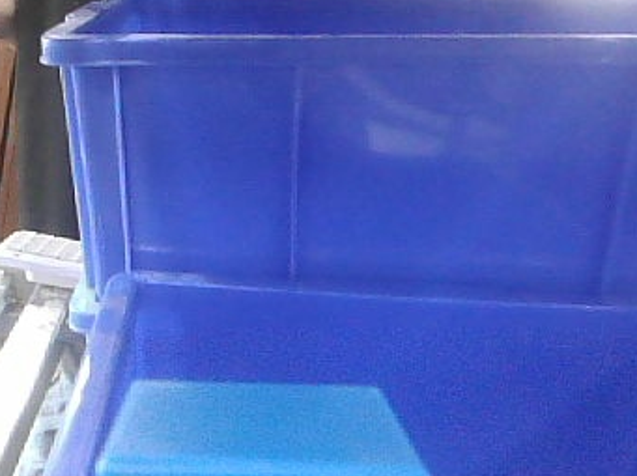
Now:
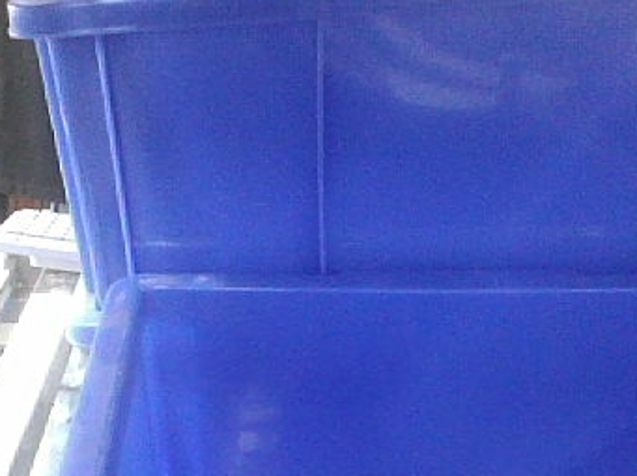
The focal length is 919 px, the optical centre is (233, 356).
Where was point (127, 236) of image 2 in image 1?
[127, 238]
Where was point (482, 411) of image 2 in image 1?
[425, 407]
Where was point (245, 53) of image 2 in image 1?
[238, 90]
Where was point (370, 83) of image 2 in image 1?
[340, 121]
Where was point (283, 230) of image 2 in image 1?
[261, 241]
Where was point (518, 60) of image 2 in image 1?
[461, 110]
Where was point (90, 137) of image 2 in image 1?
[103, 153]
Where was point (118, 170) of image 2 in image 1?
[125, 182]
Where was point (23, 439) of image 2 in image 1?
[17, 426]
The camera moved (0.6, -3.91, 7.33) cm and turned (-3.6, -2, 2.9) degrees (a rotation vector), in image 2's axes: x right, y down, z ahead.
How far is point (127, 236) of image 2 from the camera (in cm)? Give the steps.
In image 1: (127, 238)
Lens distortion: small
With the camera's turn undone = (127, 238) rotated by (3.6, 2, -2.9) degrees = (151, 184)
Disparity in y = 184 - 236 = -52 px
Pixels from centre = 184 - 356 = -172 px
Depth = (focal length * move down - pixels from centre * move ahead) / disparity = (919 * (-3.91) - (-172) * 7.33) / (-52) = (-3593.29 - (-1260.76)) / (-52) = -2332.53 / (-52) = 44.9 cm
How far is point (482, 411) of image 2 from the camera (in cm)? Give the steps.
In image 1: (425, 407)
Lens distortion: small
With the camera's turn undone = (425, 407) rotated by (3.6, 2, -2.9) degrees = (459, 339)
Disparity in y = 339 - 411 = -72 px
Pixels from centre = 339 - 356 = -17 px
Depth = (focal length * move down - pixels from centre * move ahead) / disparity = (919 * (-3.91) - (-17) * 7.33) / (-72) = (-3593.29 - (-124.61)) / (-72) = -3468.68 / (-72) = 48.2 cm
